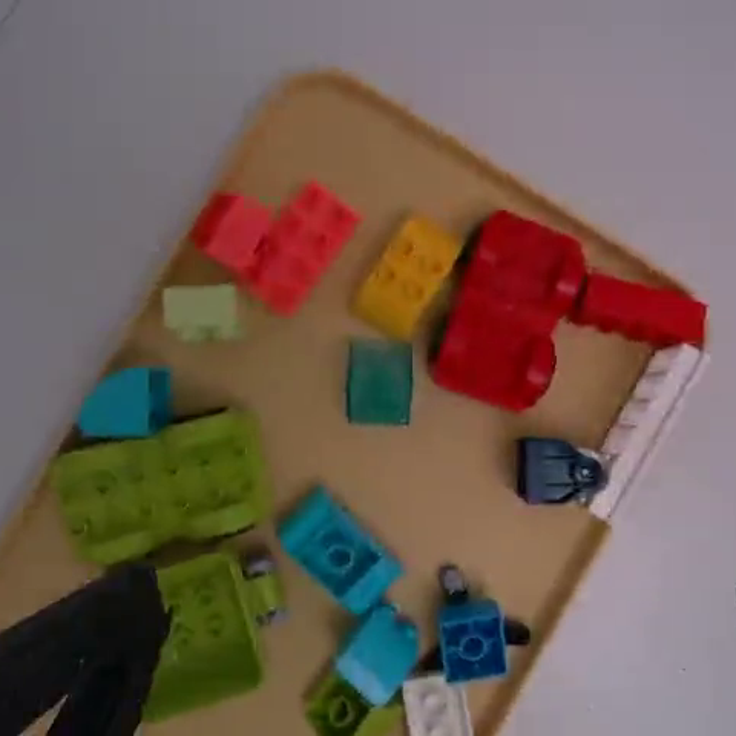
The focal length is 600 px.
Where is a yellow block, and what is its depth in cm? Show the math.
Location: (417, 259)
Edges: (376, 327), (436, 226)
Size in the image = √((436 - 376)² + (327 - 226)²) = 117 px
Actual size ≈ 6.0 cm
Depth = focal length · actual size / size in the image = 600 · 6.0 / 117 = 30.8 cm
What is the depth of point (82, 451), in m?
0.28
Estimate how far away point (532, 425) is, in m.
0.33
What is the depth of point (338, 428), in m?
0.32
